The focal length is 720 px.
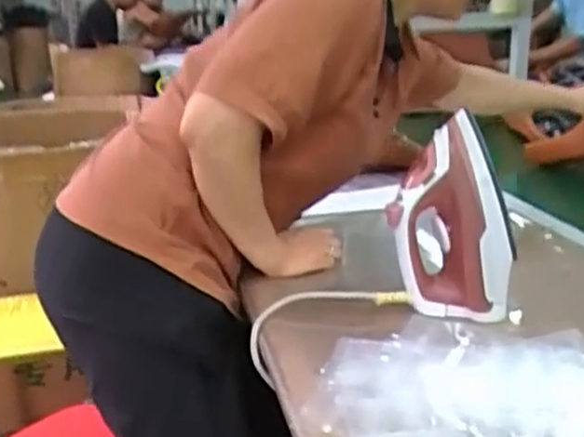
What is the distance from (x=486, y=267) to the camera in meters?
0.810

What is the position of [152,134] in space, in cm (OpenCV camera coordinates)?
(-17.3, -10.4, 88.5)

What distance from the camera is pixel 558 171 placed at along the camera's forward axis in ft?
5.521

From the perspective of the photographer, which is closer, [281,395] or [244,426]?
[281,395]

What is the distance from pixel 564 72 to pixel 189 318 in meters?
2.114

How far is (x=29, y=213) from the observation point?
1431 mm

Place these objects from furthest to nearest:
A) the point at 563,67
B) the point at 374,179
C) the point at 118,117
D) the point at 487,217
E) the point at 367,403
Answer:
the point at 563,67 > the point at 118,117 > the point at 374,179 > the point at 487,217 > the point at 367,403

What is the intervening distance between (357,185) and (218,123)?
64.4 cm

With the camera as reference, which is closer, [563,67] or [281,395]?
[281,395]

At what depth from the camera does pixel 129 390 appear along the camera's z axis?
0.824 meters

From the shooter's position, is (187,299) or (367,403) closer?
(367,403)

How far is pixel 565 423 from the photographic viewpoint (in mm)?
600

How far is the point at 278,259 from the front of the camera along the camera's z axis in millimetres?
962

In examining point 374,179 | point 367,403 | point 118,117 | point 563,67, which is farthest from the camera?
point 563,67

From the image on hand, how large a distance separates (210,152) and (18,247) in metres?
0.803

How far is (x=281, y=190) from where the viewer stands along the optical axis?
978mm

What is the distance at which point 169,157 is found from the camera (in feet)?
2.703

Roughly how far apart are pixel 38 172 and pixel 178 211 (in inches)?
25.97

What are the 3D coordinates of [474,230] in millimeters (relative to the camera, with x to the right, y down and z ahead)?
(205, 13, 811)

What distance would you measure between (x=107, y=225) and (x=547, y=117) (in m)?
1.442

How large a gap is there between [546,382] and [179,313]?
1.266 ft

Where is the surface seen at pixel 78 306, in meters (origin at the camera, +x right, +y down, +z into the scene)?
(-0.253, 0.105, 0.848)

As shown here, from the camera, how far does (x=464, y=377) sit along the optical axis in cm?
68.4
